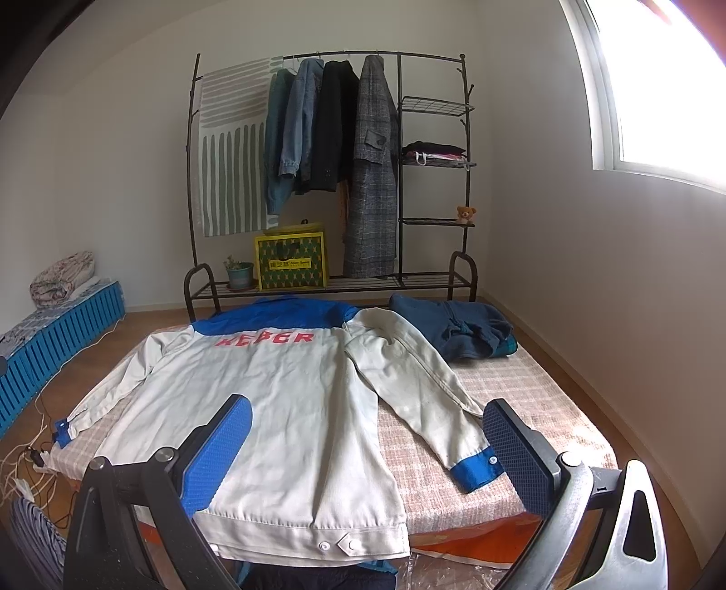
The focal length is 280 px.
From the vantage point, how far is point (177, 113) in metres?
1.19

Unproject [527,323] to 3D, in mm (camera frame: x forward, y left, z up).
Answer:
(1383, -906, -48)

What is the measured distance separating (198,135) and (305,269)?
0.92m

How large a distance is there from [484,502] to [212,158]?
156.2 cm

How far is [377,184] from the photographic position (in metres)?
1.07

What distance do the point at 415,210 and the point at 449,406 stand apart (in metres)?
1.40

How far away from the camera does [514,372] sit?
22.46 inches

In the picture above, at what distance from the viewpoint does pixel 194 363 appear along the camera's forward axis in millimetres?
578

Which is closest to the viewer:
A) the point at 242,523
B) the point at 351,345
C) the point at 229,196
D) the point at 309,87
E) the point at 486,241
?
the point at 242,523

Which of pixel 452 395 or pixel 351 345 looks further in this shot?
pixel 351 345

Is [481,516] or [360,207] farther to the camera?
[360,207]

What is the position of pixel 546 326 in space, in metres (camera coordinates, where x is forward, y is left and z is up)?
(1.210, -0.916, -0.057)

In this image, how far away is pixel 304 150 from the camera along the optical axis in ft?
3.09

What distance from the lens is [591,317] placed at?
87.9cm

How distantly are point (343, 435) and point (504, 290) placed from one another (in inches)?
62.16

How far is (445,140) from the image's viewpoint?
141.1 centimetres

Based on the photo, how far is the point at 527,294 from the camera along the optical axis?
1.37 meters

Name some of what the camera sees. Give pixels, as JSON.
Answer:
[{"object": "checked bed", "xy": [521, 408]}]
